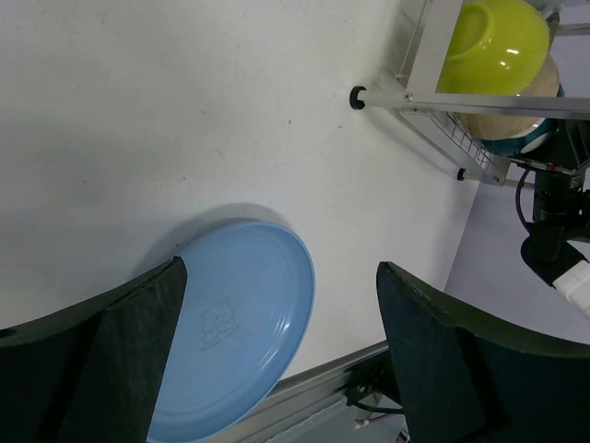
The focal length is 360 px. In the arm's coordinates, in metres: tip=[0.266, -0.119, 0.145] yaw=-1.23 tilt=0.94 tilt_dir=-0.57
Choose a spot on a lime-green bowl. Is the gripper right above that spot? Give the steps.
Lime-green bowl: at (499, 48)
Where the gripper would land: (133, 198)
Offset right in the image ≈ 0.268 m
Offset up in the image ≈ 0.102 m
Image right, in the arm's axes = (cos(yaw), sin(yaw)) = (cos(-1.23), sin(-1.23)) = (0.334, -0.942)
Image up, in the arm's axes = (-sin(yaw), cos(yaw)) = (0.942, 0.334)
Move = offset right * image right + offset up * image up = 0.268 * (0.334, -0.942) + 0.102 * (0.942, 0.334) = (0.186, -0.218) m
Goal = tip + move = (0.266, -0.119) + (0.186, -0.218) = (0.452, -0.337) m
Distance to move = sqrt(0.186^2 + (-0.218)^2) = 0.287 m
Lined up (within 0.02 m)? 0.287 >= 0.02, so no
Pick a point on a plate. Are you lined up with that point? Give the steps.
Plate: at (251, 283)
Where the gripper would land: (133, 198)
Offset right in the image ≈ 0.093 m
Offset up in the image ≈ -0.101 m
Image right, in the arm's axes = (cos(yaw), sin(yaw)) = (cos(-1.23), sin(-1.23)) = (0.334, -0.942)
Image up, in the arm's axes = (-sin(yaw), cos(yaw)) = (0.942, 0.334)
Move = offset right * image right + offset up * image up = 0.093 * (0.334, -0.942) + (-0.101) * (0.942, 0.334) = (-0.064, -0.121) m
Goal = tip + move = (0.266, -0.119) + (-0.064, -0.121) = (0.202, -0.240) m
Distance to move = sqrt((-0.064)^2 + (-0.121)^2) = 0.137 m
Lined up (within 0.02 m)? 0.137 >= 0.02, so no
